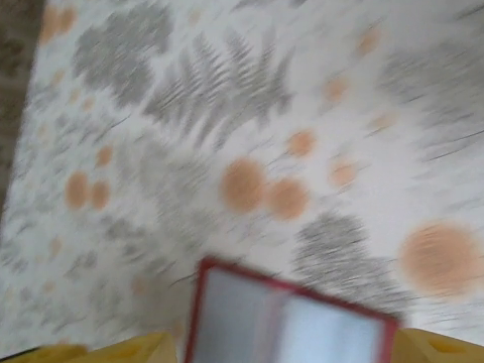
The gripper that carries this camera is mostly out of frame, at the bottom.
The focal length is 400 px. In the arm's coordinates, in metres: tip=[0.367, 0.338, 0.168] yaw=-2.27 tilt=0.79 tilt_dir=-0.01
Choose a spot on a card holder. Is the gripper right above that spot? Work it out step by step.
Card holder: at (286, 360)
Going straight down, the gripper lands at: (428, 290)
Offset right in the image ≈ -0.093 m
Offset up in the image ≈ -0.048 m
Image right, in the arm's axes = (cos(yaw), sin(yaw)) = (cos(-2.27), sin(-2.27)) = (-0.644, -0.765)
Image up, in the arm's axes = (-sin(yaw), cos(yaw)) = (0.765, -0.644)
Move = offset right * image right + offset up * image up = -0.093 * (-0.644, -0.765) + (-0.048) * (0.765, -0.644) = (0.023, 0.102) m
Target = tip + move = (0.367, 0.338) + (0.023, 0.102) = (0.390, 0.440) m
Distance to move = sqrt(0.023^2 + 0.102^2) = 0.105 m
Lined up (within 0.02 m)? 0.105 >= 0.02, so no
